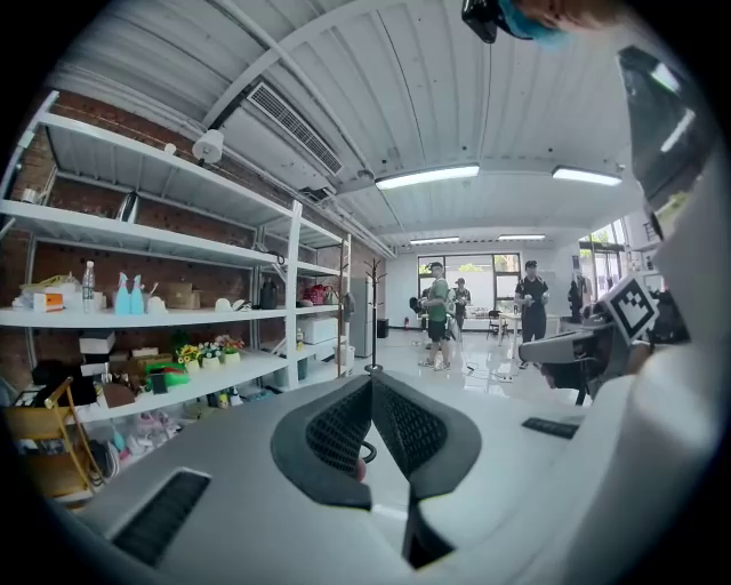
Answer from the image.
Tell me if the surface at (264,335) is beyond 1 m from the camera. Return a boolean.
true
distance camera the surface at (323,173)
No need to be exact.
about 1.8 m
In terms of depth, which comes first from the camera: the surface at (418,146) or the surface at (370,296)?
the surface at (418,146)
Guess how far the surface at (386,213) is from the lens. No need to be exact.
about 3.4 m
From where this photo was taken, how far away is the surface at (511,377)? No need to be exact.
about 1.8 m
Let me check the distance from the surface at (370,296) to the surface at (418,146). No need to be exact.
about 2.4 m
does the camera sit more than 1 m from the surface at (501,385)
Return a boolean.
true
